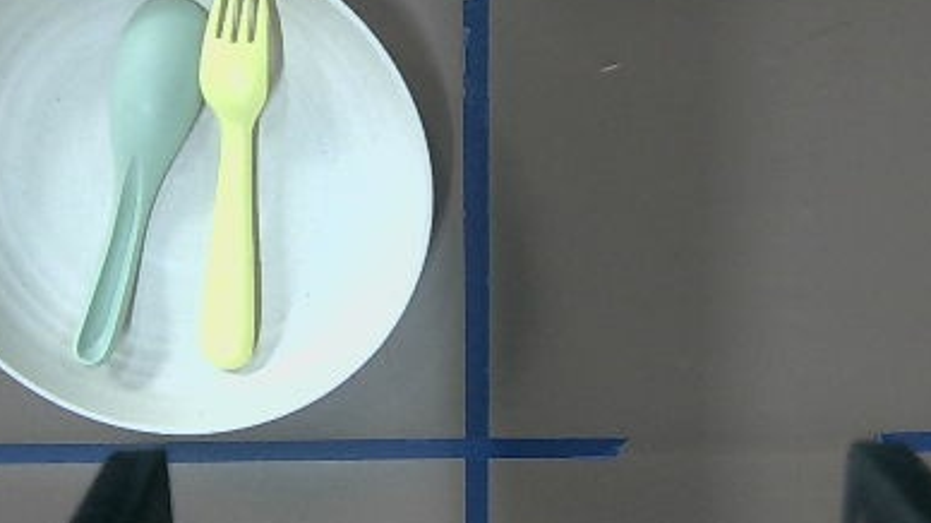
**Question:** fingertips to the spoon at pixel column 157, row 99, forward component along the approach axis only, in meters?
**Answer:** 0.262 meters.

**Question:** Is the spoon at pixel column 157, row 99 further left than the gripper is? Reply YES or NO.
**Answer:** YES

